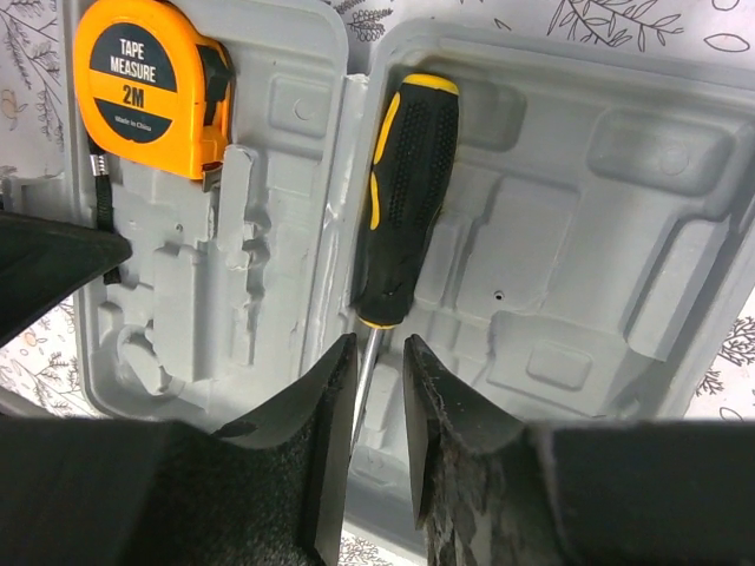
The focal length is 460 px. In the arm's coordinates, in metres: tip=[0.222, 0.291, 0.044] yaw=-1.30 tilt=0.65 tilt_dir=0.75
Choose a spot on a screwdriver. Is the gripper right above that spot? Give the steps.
Screwdriver: pixel (415, 150)
Where the gripper would land: (395, 327)
Offset right in the picture ≈ 0.007 m
Offset up in the picture ≈ 0.060 m
Picture right, in the arm's axes = (cos(yaw), sin(yaw)) = (cos(-1.30), sin(-1.30)) = (0.267, -0.964)
Picture up, in the arm's axes = (-sin(yaw), cos(yaw)) = (0.964, 0.267)
Move = offset right · picture right + offset up · picture up = 0.007 · (0.267, -0.964) + 0.060 · (0.964, 0.267) = (0.060, 0.009) m
New position = tip + move = (0.222, 0.291) + (0.060, 0.009) = (0.282, 0.300) m
Length of the move = √(0.060² + 0.009²) = 0.061 m
Lined up (within 0.02 m)? 0.061 ≥ 0.02, so no
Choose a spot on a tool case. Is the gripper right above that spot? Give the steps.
Tool case: pixel (588, 277)
Where the gripper would land: (395, 327)
Offset right in the picture ≈ 0.062 m
Offset up in the picture ≈ 0.020 m
Picture right, in the arm's axes = (cos(yaw), sin(yaw)) = (cos(-1.30), sin(-1.30)) = (0.267, -0.964)
Picture up, in the arm's axes = (-sin(yaw), cos(yaw)) = (0.964, 0.267)
Move = offset right · picture right + offset up · picture up = 0.062 · (0.267, -0.964) + 0.020 · (0.964, 0.267) = (0.036, -0.054) m
New position = tip + move = (0.222, 0.291) + (0.036, -0.054) = (0.258, 0.237) m
Length of the move = √(0.036² + (-0.054)²) = 0.065 m
Lined up (within 0.02 m)? 0.065 ≥ 0.02, so no
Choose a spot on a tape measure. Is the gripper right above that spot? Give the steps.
Tape measure: pixel (150, 77)
Where the gripper would land: (395, 327)
Offset right in the picture ≈ -0.090 m
Offset up in the picture ≈ 0.086 m
Picture right, in the arm's axes = (cos(yaw), sin(yaw)) = (cos(-1.30), sin(-1.30)) = (0.267, -0.964)
Picture up, in the arm's axes = (-sin(yaw), cos(yaw)) = (0.964, 0.267)
Move = offset right · picture right + offset up · picture up = -0.090 · (0.267, -0.964) + 0.086 · (0.964, 0.267) = (0.059, 0.110) m
New position = tip + move = (0.222, 0.291) + (0.059, 0.110) = (0.281, 0.401) m
Length of the move = √(0.059² + 0.110²) = 0.125 m
Lined up (within 0.02 m)? 0.125 ≥ 0.02, so no
